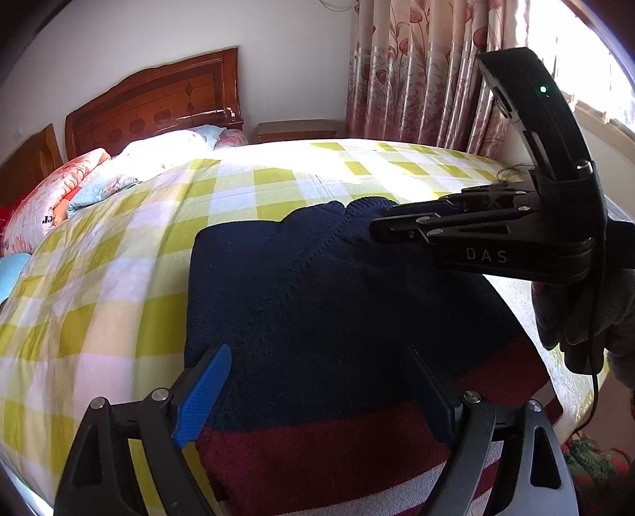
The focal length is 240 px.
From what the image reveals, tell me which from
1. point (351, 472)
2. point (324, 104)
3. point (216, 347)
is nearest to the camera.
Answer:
point (351, 472)

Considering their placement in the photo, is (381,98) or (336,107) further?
(336,107)

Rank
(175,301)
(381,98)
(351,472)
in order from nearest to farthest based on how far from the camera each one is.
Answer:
(351,472) → (175,301) → (381,98)

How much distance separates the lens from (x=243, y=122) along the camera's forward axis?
55.74 inches

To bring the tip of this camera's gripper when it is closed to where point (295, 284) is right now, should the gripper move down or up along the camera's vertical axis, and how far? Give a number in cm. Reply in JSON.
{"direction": "up", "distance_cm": 3.0}

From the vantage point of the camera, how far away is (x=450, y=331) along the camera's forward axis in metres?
0.121

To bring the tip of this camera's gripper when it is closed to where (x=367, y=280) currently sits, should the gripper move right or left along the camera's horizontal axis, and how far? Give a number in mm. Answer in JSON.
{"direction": "right", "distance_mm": 31}

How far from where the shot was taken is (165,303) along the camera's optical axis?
0.173 meters

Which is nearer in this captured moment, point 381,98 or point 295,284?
point 295,284

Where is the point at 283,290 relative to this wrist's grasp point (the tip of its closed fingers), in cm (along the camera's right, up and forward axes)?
(-1.9, 2.6, 1.1)

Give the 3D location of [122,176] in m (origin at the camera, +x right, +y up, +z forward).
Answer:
(-0.649, 0.337, 0.572)

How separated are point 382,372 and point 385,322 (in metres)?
0.029

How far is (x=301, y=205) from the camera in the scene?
0.269 meters

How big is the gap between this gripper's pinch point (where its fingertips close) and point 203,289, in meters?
0.072

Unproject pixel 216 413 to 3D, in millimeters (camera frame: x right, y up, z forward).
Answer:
(-45, -62, 91)

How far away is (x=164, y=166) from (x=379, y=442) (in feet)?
2.946

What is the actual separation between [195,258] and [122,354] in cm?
9.9

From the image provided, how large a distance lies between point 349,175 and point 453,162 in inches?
11.30

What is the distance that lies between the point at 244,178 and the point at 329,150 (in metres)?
0.178

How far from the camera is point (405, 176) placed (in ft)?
1.113

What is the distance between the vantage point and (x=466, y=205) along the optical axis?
153 mm

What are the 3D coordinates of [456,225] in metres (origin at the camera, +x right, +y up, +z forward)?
(0.075, 0.027, 0.112)

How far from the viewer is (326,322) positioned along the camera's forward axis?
12.8 centimetres

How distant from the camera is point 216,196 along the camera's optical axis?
0.287m

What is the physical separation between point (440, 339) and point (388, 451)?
0.066 metres

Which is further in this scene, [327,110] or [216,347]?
[327,110]

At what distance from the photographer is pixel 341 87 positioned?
4.320ft
